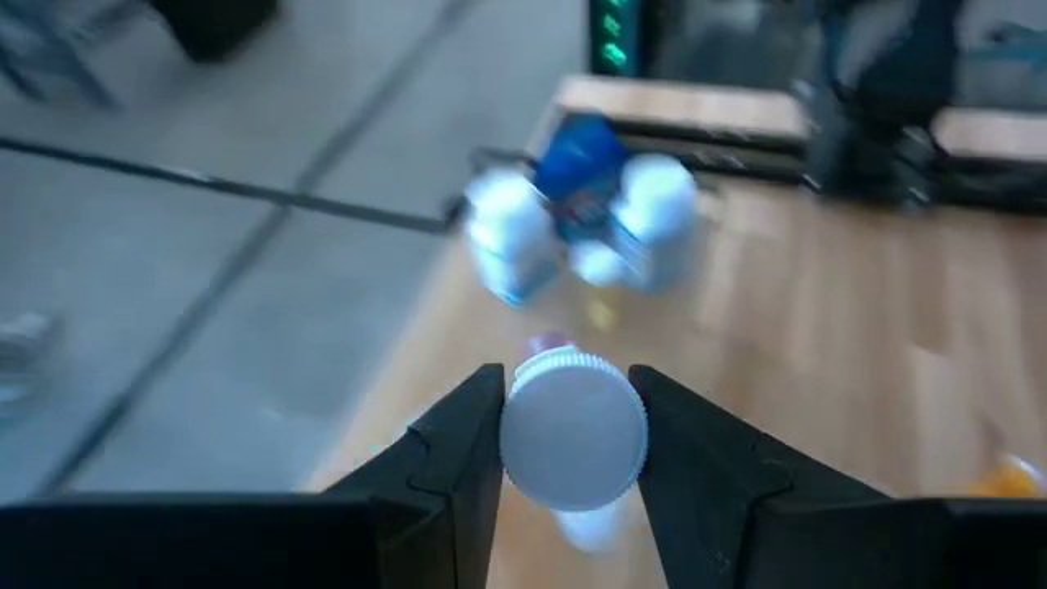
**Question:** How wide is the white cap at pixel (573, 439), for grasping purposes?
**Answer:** 25 mm.

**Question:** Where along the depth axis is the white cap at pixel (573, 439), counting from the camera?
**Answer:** 89 mm.

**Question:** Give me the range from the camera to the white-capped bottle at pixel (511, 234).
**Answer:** 347 mm.

